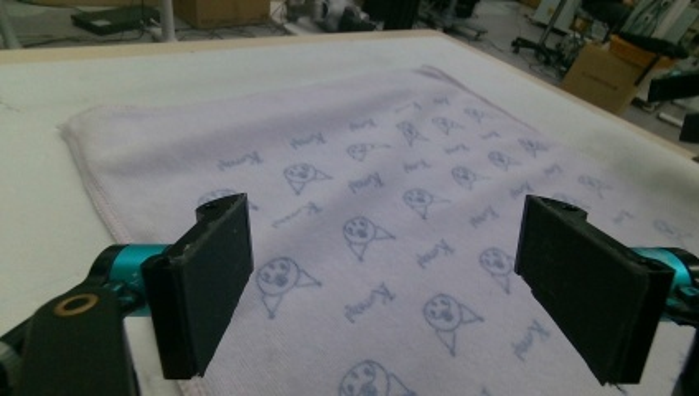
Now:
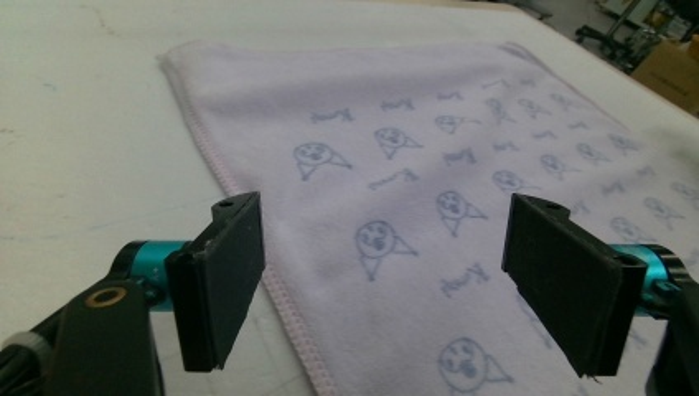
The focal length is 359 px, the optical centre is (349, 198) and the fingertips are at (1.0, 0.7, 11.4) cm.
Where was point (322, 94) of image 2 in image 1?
[230, 141]
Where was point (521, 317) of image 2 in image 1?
[426, 330]
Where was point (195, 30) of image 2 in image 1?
[100, 95]
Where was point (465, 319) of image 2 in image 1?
[368, 341]
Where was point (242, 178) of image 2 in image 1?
[141, 236]
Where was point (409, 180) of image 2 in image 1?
[314, 213]
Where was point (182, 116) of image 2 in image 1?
[81, 182]
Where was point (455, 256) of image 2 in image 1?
[361, 280]
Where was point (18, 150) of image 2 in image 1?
out of view
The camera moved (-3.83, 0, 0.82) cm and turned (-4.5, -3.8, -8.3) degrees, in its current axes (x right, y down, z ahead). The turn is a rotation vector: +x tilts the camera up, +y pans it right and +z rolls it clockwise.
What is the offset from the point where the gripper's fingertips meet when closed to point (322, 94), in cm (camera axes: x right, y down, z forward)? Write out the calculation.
In image 1: (230, 141)
Lens distortion: small
Corrected for the turn = (230, 141) rotated by (4.5, 3.8, 8.3) degrees = (265, 98)
Disparity in x = 265 − 322 = -57 px
Pixels from centre = 265 − 349 = -84 px
Depth = (focal length × move right − pixels from centre × move ahead) ÷ disparity = (359 × (-3.83) − (-84) × 0.82) ÷ (-57) = (-1374.97 − (-68.88)) ÷ (-57) = -1306.09 ÷ (-57) = 22.9 cm
Right of the camera = (x − centre x) × depth ÷ focal length = (322 − 349) × 22.9 ÷ 359 = -1.7 cm
Down from the camera = (y − centre y) × depth ÷ focal length = (94 − 198) × 22.9 ÷ 359 = -6.6 cm
From the fingertips = (right, down, depth) − fingertips = (-1.7, -6.6, 22.9) − (1.0, 0.7, 11.4) = (-2.7, -7.3, 11.5) cm
Would the fingertips close on that exact spot? no
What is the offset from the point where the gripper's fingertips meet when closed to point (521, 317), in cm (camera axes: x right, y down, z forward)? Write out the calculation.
In image 1: (426, 330)
Lens distortion: small
Corrected for the turn = (426, 330) rotated by (4.5, 3.8, 8.3) degrees = (431, 312)
Disparity in x = 431 − 521 = -90 px
Pixels from centre = 431 − 349 = 82 px
Depth = (focal length × move right − pixels from centre × move ahead) ÷ disparity = (359 × (-3.83) − 82 × 0.82) ÷ (-90) = (-1374.97 − 67.24) ÷ (-90) = -1442.21 ÷ (-90) = 16.0 cm
Right of the camera = (x − centre x) × depth ÷ focal length = (521 − 349) × 16.0 ÷ 359 = 7.7 cm
Down from the camera = (y − centre y) × depth ÷ focal length = (317 − 198) × 16.0 ÷ 359 = 5.3 cm
From the fingertips = (right, down, depth) − fingertips = (7.7, 5.3, 16.0) − (1.0, 0.7, 11.4) = (6.7, 4.6, 4.6) cm
Would the fingertips close on that exact spot? no
